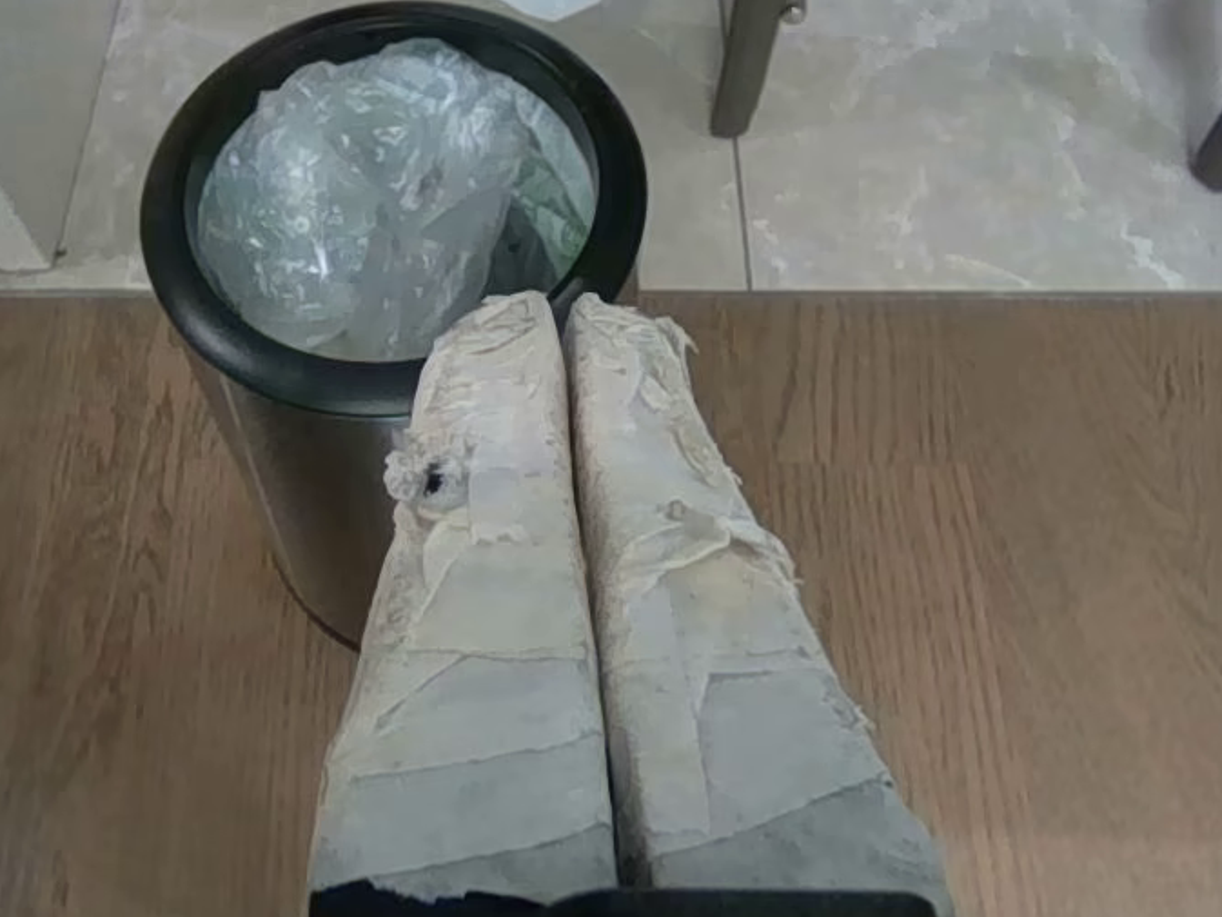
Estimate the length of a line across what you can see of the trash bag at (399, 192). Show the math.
Physical span ≈ 17.1 cm
Endpoints: (218, 288), (553, 111)
Span in pixels = √((553 − 218)² + (288 − 111)²) = 379 px
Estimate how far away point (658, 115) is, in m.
0.925
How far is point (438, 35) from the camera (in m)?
0.526
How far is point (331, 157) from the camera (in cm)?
48.7
